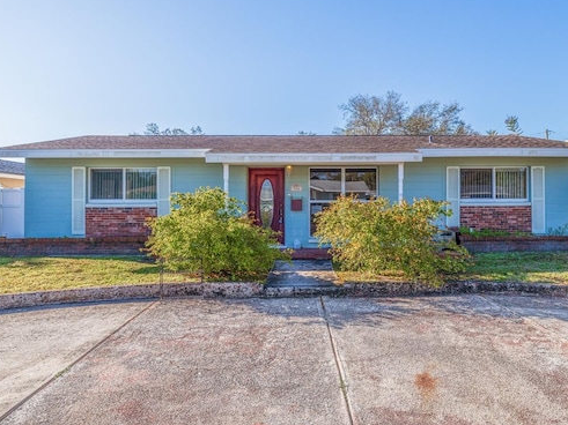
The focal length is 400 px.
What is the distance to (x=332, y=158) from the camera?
9869 millimetres

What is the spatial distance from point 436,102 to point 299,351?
1188 inches

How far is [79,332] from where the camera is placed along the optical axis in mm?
4834

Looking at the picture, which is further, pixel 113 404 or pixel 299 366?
pixel 299 366

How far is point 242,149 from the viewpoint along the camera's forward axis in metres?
10.9

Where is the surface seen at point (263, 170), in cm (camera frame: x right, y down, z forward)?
(-57, -119, 1118)

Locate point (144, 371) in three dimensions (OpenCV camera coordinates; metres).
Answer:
(-1.25, 1.42, 3.70)

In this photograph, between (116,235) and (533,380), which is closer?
(533,380)

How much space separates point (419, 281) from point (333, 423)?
14.2 ft

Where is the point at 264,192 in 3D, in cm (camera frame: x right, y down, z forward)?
(-54, -58, 1121)

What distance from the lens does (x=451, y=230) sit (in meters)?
10.3

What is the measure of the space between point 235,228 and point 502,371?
4.35m

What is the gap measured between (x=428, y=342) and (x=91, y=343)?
3.60 m

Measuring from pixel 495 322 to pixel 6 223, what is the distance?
12.5 metres

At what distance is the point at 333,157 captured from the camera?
987cm

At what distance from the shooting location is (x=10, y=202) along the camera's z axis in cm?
1164

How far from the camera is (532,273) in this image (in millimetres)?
7219

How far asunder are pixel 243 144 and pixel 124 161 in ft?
10.9

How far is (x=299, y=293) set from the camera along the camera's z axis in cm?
644

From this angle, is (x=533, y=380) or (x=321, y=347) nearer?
(x=533, y=380)

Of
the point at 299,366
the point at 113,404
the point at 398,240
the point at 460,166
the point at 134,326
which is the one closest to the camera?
the point at 113,404

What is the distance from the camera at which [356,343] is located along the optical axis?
14.0 feet

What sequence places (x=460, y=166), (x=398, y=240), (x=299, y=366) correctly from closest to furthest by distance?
(x=299, y=366) → (x=398, y=240) → (x=460, y=166)
